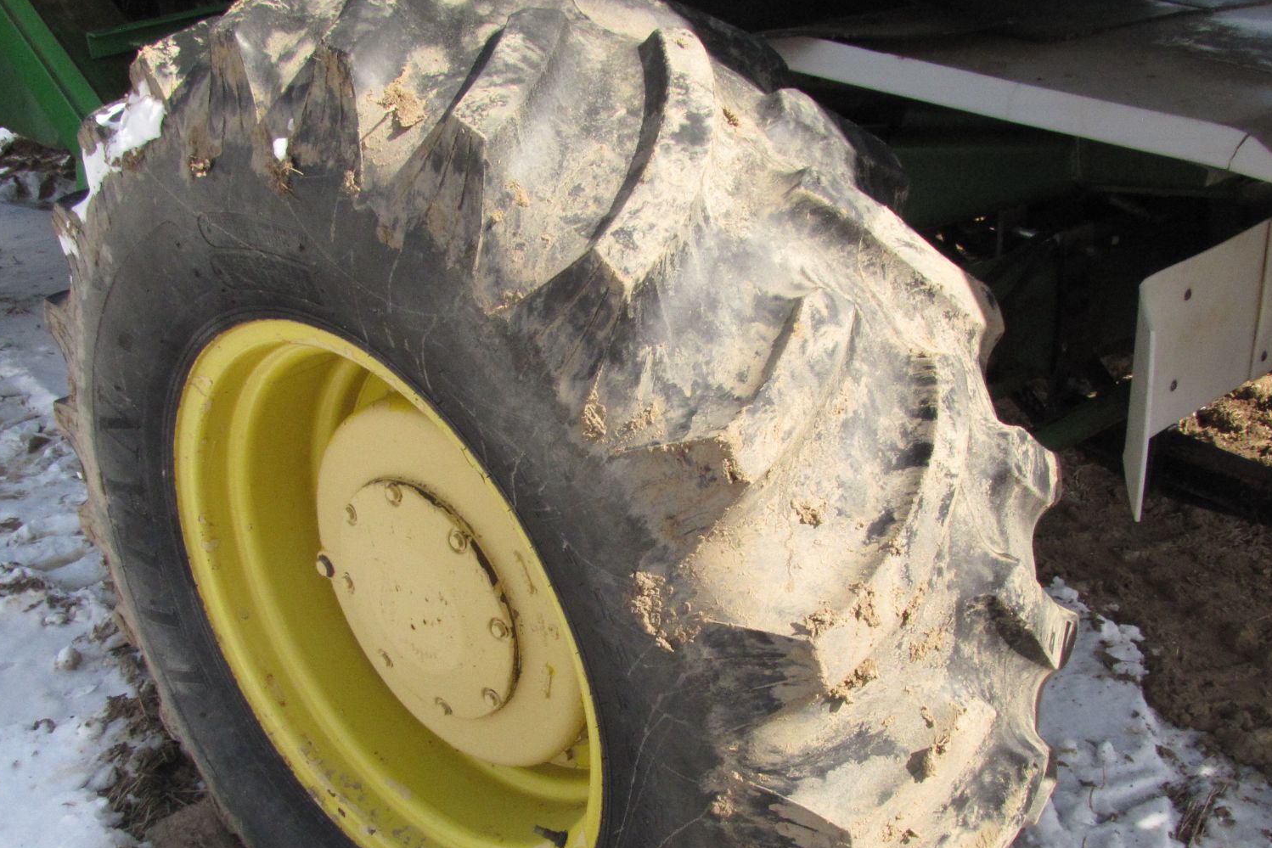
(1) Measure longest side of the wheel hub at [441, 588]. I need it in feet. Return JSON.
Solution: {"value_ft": 1.5}
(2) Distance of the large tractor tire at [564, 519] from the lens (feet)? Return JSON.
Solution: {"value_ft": 4.9}
